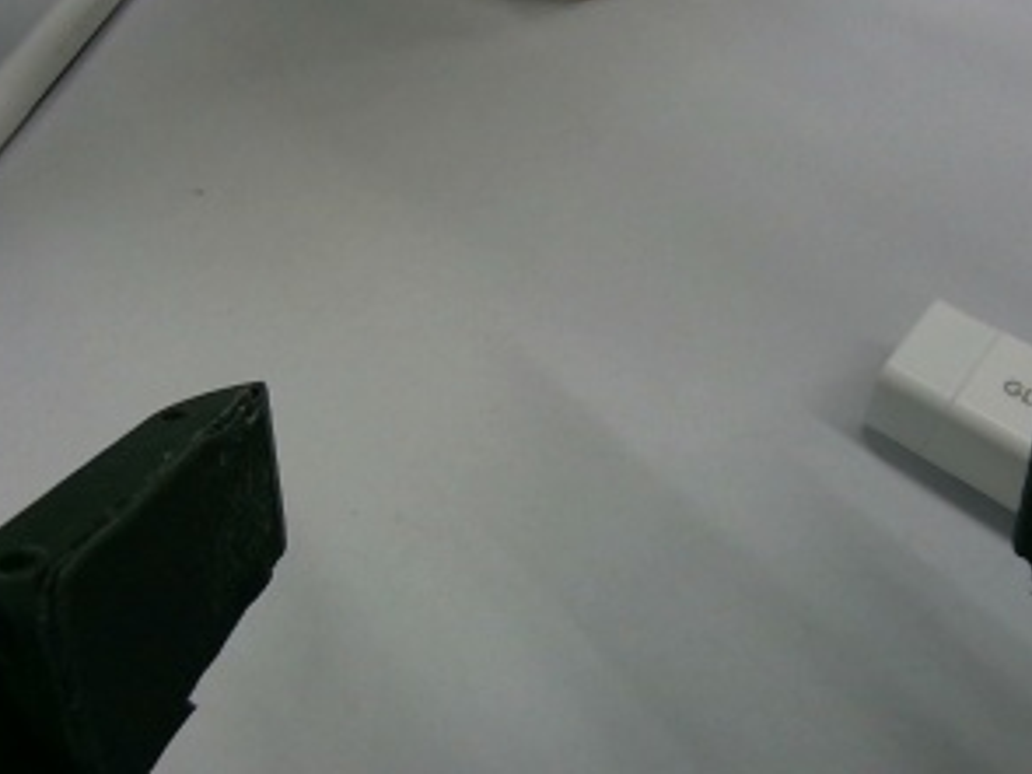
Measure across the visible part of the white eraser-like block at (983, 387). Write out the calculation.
Actual size ≈ 2.4 cm
Edges: (939, 467), (1012, 336)
Size in the image = √((1012 − 939)² + (467 − 336)²) = 150 px
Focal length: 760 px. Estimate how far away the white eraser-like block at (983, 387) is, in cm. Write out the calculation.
Distance from the camera = focal length × actual size / size in the image = 760 × 2.4 / 150 = 12.2 cm
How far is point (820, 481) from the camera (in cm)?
13.4
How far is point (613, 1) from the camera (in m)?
0.21
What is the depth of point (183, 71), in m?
0.22
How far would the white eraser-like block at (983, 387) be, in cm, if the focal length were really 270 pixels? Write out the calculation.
Distance from the camera = focal length × actual size / size in the image = 270 × 2.4 / 150 = 4.3 cm
